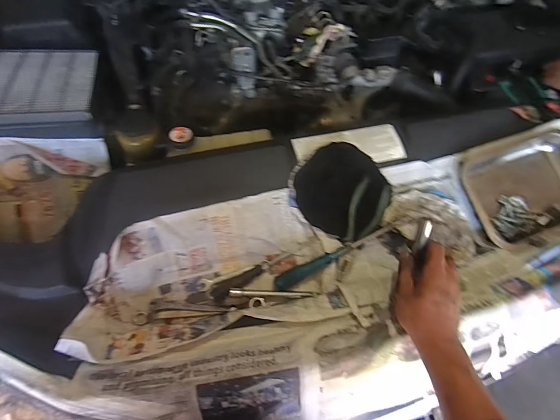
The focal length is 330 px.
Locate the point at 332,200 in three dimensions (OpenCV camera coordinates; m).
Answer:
(0.095, -0.018, 0.599)

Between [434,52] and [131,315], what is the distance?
3.380 ft

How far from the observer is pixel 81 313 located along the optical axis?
50.8 centimetres

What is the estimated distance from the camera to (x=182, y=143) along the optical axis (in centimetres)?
61.4

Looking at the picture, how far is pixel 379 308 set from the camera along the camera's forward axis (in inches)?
20.11

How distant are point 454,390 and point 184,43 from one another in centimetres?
97.9

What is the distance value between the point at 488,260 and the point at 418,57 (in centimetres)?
69.0

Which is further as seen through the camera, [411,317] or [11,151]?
[11,151]

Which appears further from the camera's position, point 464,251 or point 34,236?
point 34,236

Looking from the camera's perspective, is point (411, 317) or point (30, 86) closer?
point (411, 317)

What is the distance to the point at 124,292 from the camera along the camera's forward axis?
54.8 cm

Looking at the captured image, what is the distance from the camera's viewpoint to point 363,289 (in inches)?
21.49

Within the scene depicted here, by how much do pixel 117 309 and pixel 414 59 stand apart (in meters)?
1.020

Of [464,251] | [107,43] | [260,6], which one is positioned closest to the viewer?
[464,251]

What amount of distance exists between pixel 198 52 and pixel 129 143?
11.88 inches

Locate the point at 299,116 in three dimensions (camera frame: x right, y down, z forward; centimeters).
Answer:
(5.1, -24.7, 87.4)

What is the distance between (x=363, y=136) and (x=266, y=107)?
0.289m

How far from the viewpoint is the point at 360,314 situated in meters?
0.504

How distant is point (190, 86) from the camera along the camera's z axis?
0.784m

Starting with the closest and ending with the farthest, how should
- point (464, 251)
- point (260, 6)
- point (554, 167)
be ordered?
point (464, 251) < point (554, 167) < point (260, 6)

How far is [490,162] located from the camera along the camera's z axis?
2.223 feet

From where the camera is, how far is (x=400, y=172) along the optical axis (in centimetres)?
64.8

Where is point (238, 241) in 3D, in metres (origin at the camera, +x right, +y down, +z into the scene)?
(-0.069, 0.054, 0.555)
